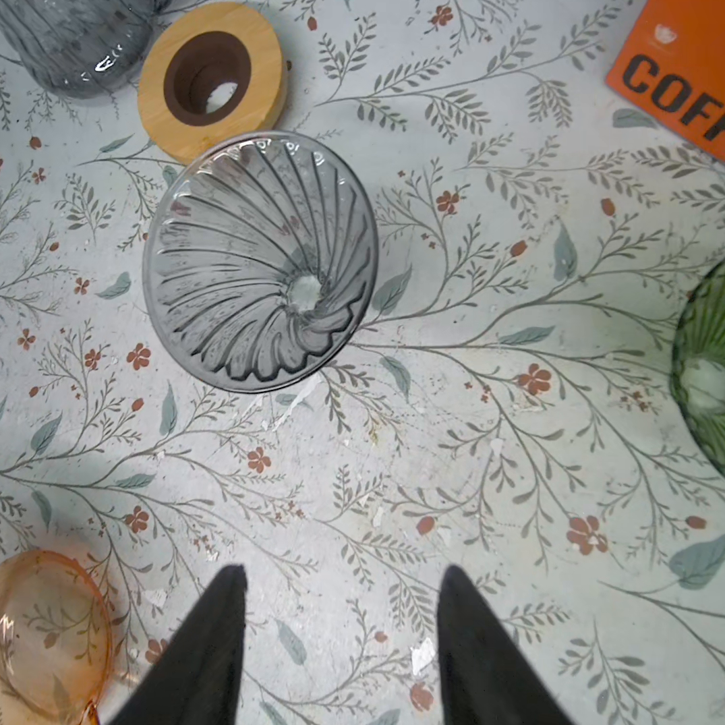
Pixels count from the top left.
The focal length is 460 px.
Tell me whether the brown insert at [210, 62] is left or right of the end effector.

Hmm, left.

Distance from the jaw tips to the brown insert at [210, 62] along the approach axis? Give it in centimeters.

27.8 centimeters ahead.

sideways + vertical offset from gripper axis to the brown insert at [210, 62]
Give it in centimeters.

Move 8.2 centimeters left and 10.1 centimeters up.

